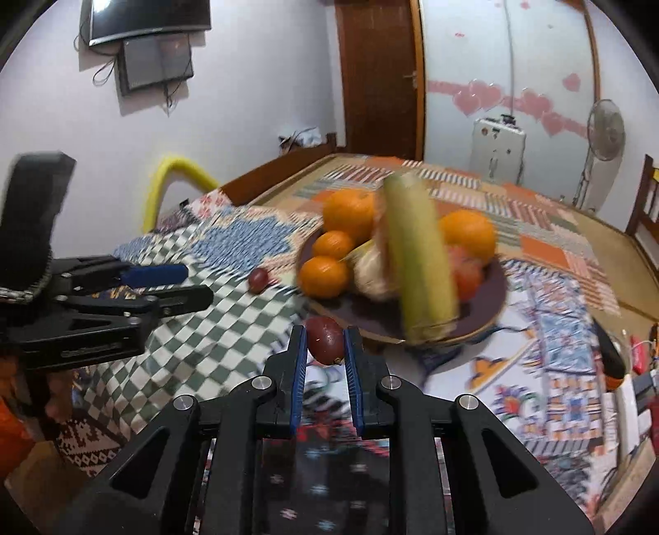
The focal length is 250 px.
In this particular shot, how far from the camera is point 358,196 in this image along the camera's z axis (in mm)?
231

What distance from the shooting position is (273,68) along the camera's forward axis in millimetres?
1441

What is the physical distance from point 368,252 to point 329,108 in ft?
9.008

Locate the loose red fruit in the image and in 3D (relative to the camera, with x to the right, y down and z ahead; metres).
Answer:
[258,279], at (-0.059, 0.005, 0.230)

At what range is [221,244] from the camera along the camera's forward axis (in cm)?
31.2

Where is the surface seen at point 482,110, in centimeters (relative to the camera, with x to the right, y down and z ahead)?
(120.2, -121.9, 132.9)

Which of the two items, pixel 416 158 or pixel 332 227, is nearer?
pixel 332 227

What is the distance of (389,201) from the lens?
161mm

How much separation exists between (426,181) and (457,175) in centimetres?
22.8

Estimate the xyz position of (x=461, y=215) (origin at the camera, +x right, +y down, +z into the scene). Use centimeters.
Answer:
(12.7, -5.2, 20.2)

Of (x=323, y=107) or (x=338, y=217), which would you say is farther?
(x=323, y=107)

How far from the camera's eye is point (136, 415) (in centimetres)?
12.7

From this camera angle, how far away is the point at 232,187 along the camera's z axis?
771 millimetres

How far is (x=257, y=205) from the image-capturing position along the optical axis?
0.855 meters

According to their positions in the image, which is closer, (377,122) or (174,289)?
(174,289)

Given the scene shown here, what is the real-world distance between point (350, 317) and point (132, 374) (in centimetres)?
18.1

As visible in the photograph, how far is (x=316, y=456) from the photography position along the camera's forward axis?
11.6 centimetres

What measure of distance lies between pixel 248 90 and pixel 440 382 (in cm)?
186.0
